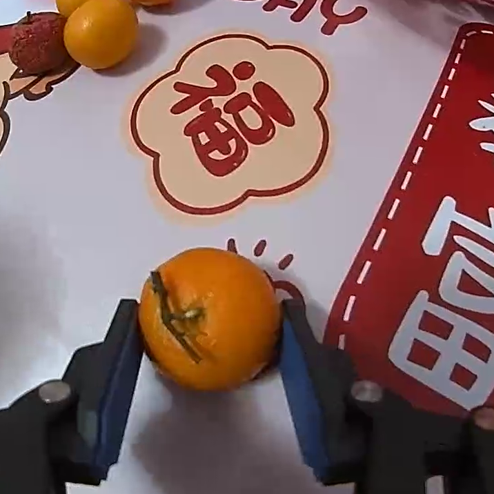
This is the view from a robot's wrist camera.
In reality, the orange at pixel (216, 331) is 3.7 centimetres wide.
From the lens, the yellowish fruit at pixel (101, 30) is about 16.5 centimetres away.
